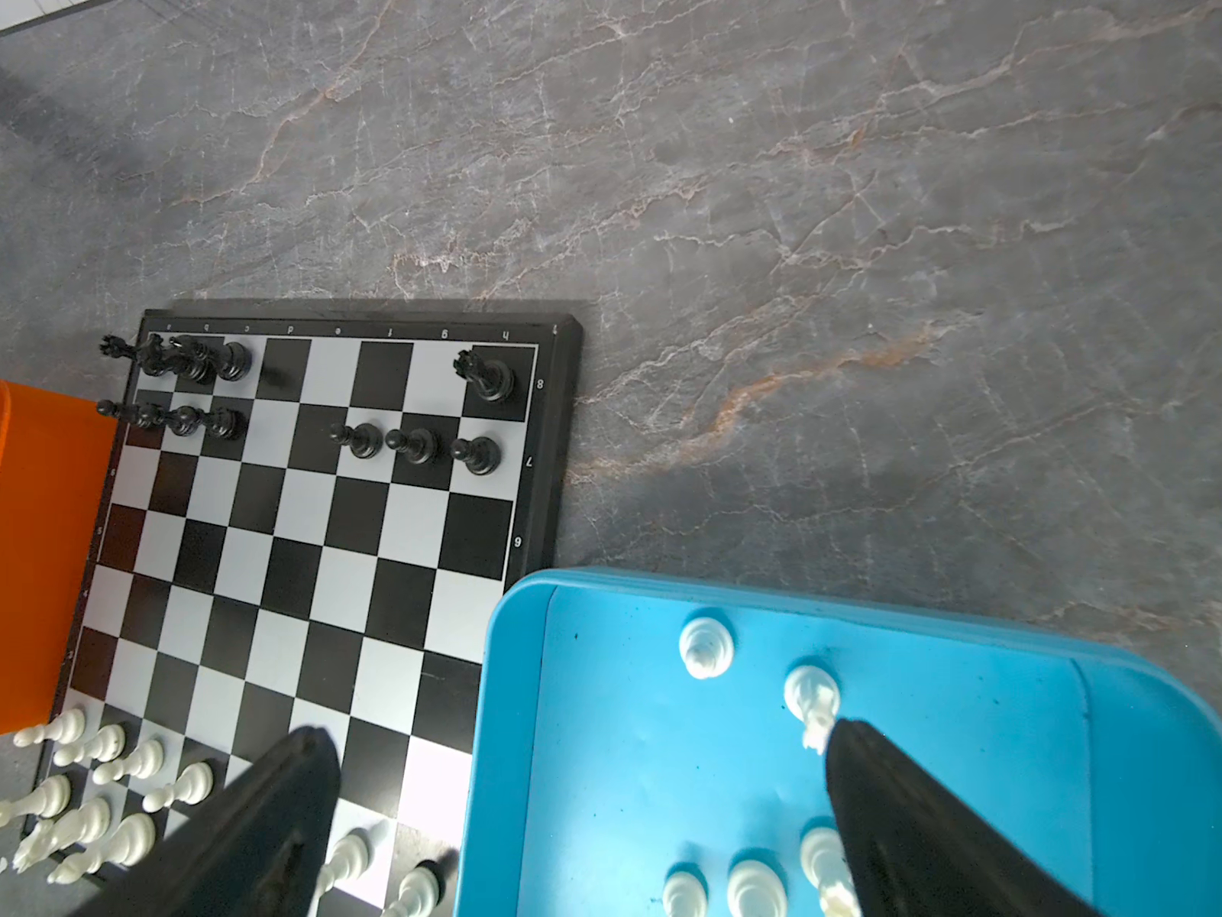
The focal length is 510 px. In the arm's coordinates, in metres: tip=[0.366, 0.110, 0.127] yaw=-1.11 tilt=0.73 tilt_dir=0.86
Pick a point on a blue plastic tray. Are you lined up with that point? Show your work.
Blue plastic tray: at (1148, 715)
Where the gripper would land if lowered vertically: (671, 652)
Offset right in the picture ≈ 0.127 m
Offset up in the picture ≈ -0.006 m
Picture right, in the arm's axes = (cos(yaw), sin(yaw)) = (cos(-1.11), sin(-1.11)) = (0.445, -0.896)
Picture up, in the arm's axes = (-sin(yaw), cos(yaw)) = (0.896, 0.445)
Move = offset right × picture right + offset up × picture up = 0.127 × (0.445, -0.896) + (-0.006) × (0.896, 0.445) = (0.051, -0.116) m
Goal = tip + move = (0.366, 0.110) + (0.051, -0.116) = (0.417, -0.006) m
Length of the move = √(0.051² + (-0.116)²) = 0.127 m
Lined up (within 0.02 m)? 0.127 ≥ 0.02, so no
